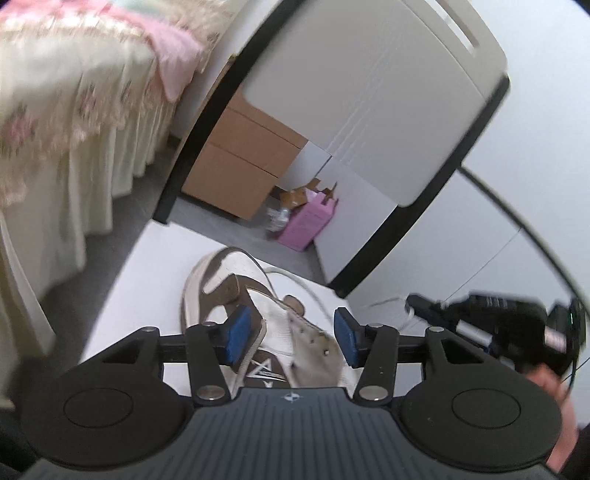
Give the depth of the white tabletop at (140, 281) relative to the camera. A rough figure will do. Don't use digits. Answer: Ten inches
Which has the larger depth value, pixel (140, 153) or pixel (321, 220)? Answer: Pixel (321, 220)
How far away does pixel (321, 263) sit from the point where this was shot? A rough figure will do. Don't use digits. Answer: Forty-seven inches
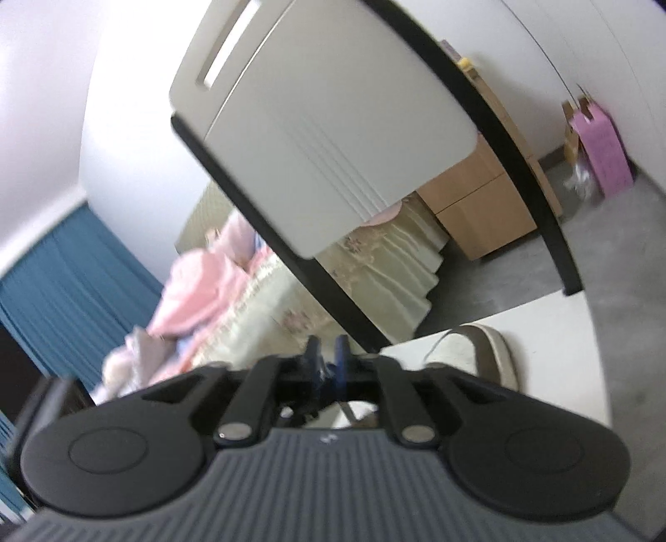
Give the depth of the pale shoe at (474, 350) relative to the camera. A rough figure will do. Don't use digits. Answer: Eleven inches
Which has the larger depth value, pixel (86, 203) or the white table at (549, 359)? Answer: Pixel (86, 203)
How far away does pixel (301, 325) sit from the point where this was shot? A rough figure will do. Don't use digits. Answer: Twenty-five inches
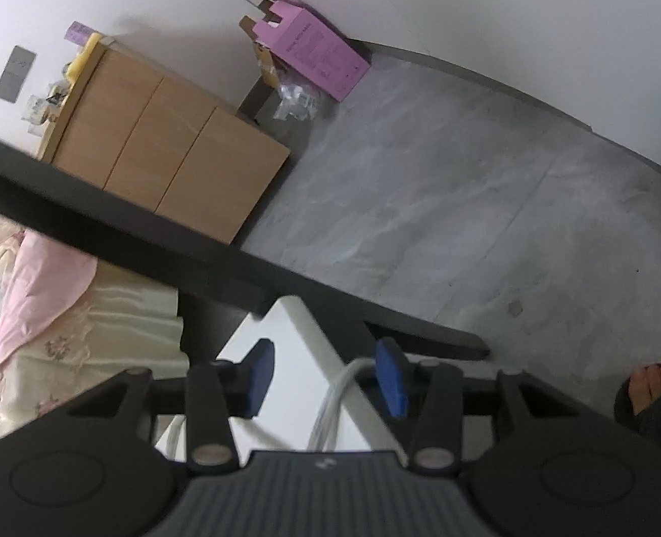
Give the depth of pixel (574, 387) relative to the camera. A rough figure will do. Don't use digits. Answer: Sixteen inches
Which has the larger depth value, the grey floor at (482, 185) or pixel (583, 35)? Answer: The grey floor at (482, 185)
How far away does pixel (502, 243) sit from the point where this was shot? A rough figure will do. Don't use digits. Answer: Twenty-one inches
